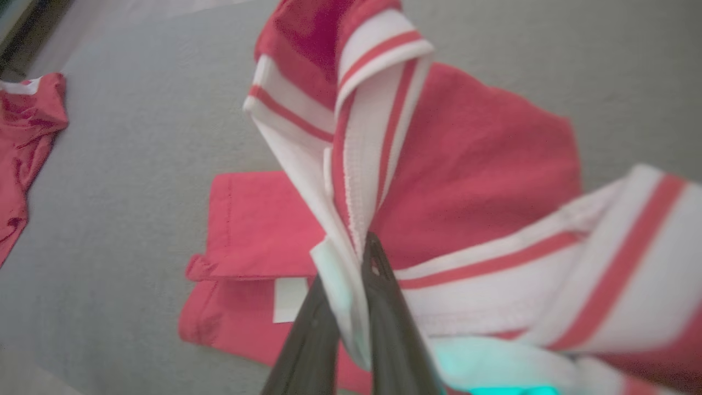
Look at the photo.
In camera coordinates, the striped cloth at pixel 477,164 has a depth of 155 millimetres.
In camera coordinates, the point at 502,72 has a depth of 206 millimetres.
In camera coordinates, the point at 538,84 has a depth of 196 millimetres.
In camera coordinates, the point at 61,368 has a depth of 263 millimetres.
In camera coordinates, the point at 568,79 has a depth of 193 millimetres.
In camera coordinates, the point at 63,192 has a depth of 307 millimetres.
